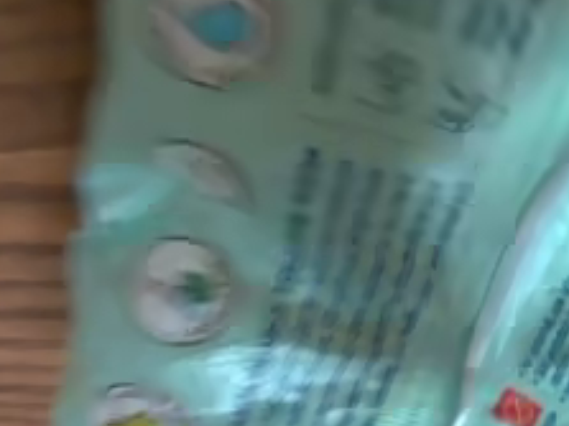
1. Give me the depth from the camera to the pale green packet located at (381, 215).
88 millimetres
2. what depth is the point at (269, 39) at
87 millimetres
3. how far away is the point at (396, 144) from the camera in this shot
85 millimetres
